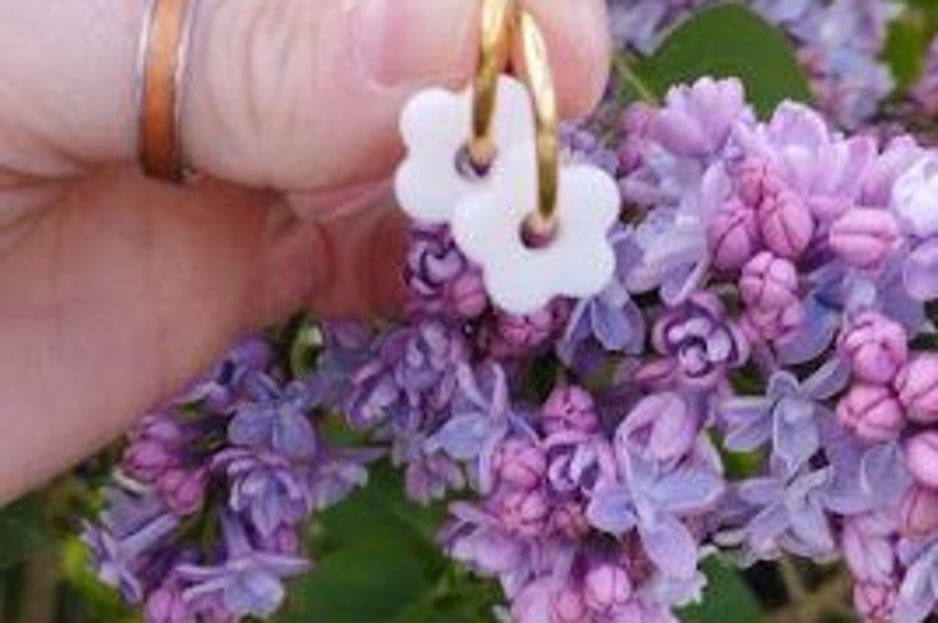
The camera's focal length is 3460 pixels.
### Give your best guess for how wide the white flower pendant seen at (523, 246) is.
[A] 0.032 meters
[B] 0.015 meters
B

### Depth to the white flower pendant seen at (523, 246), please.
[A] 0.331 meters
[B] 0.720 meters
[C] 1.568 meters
A

